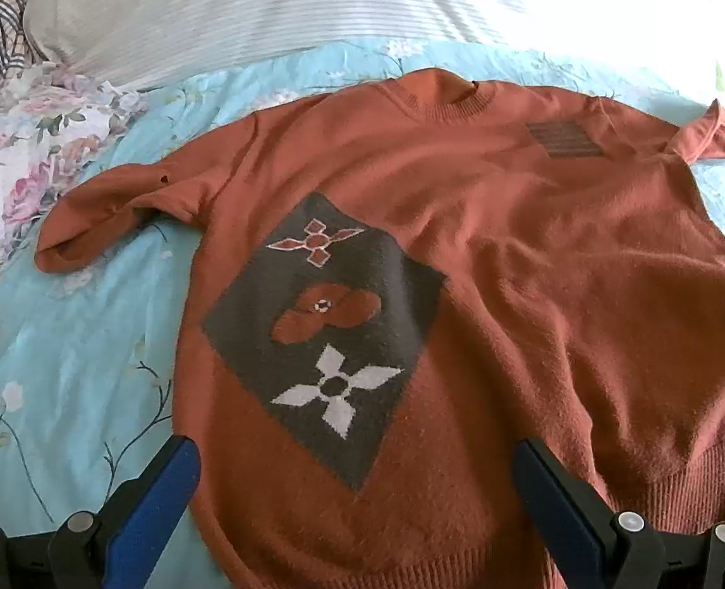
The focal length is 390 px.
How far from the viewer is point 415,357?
221 mm

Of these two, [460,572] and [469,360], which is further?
[469,360]

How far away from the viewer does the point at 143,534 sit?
6.7 cm

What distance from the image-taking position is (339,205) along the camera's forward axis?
334mm

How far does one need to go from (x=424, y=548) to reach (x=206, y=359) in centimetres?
17.3

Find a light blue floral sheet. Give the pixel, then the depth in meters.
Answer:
(48, 359), 0.253 meters

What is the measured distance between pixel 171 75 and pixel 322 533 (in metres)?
0.708

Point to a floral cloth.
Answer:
(4,182)

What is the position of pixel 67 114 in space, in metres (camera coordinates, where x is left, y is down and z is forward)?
(0.458, -0.298, 0.439)

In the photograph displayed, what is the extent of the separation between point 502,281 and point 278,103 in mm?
386

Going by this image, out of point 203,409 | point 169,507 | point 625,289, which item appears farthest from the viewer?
point 625,289

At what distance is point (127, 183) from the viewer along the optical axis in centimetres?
36.5

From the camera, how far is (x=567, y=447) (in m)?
0.169

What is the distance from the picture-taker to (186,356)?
9.35 inches

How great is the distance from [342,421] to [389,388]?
3.1 centimetres

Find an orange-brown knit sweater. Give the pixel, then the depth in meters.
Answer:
(521, 296), 0.251 meters

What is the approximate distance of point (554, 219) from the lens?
0.306 metres

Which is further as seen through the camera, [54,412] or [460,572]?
[54,412]

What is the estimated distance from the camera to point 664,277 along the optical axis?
0.750ft

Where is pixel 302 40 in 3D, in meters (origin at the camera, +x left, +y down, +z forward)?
(0.097, -0.426, 0.550)
